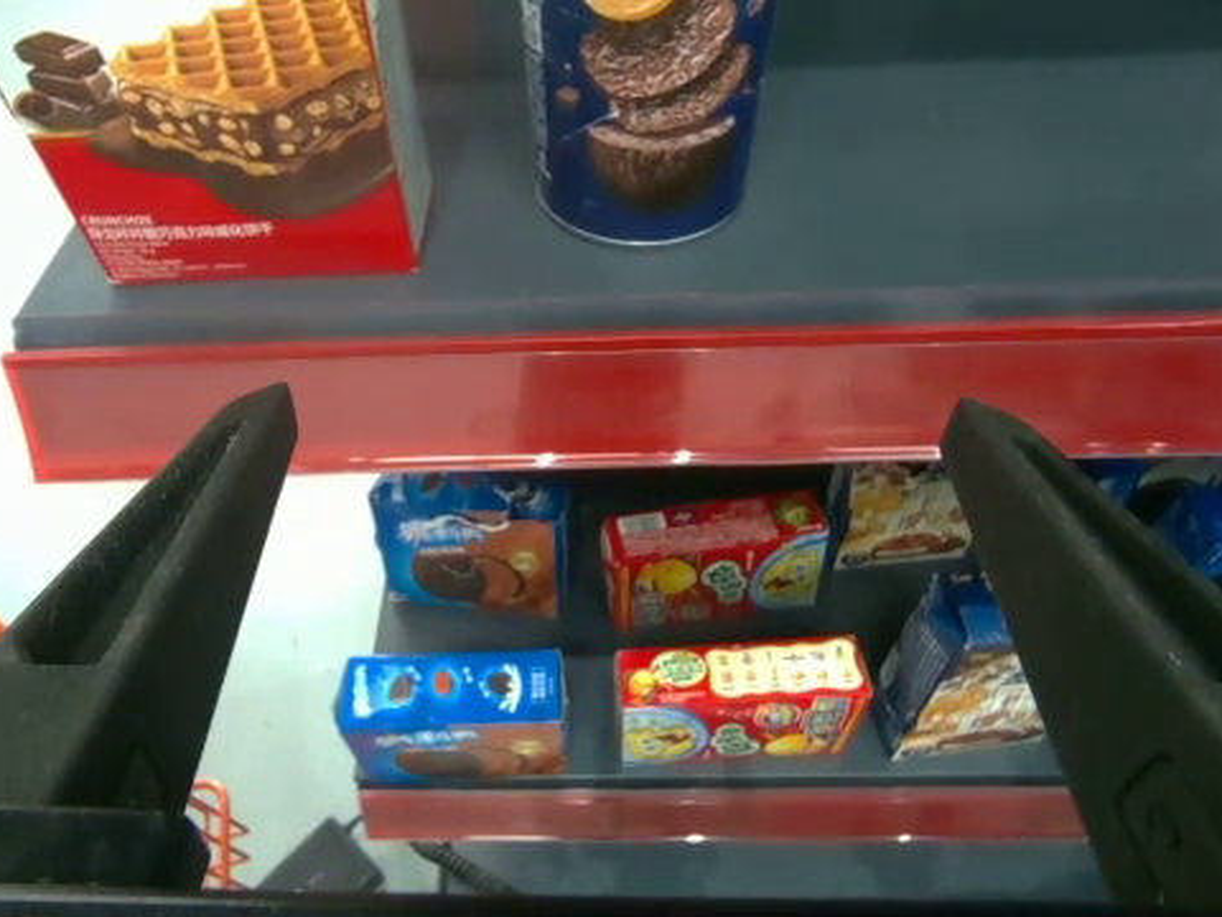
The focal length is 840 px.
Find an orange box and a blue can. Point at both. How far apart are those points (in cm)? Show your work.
Orange box: at (742, 699), depth ≈ 49.0 cm
Blue can: at (645, 64), depth ≈ 21.7 cm
Difference in the image plane ≈ 25.6 cm
Depth difference = 49.0 - 21.7 = 27.3 cm
Total distance = sqrt(difference in the image plane^2 + depth difference^2) = sqrt(25.6^2 + 27.3^2) = 37.4 cm
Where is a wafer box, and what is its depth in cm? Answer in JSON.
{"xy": [215, 113], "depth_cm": 21.8}
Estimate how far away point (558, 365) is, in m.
0.238
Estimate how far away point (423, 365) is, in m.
0.240
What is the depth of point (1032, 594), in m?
0.102
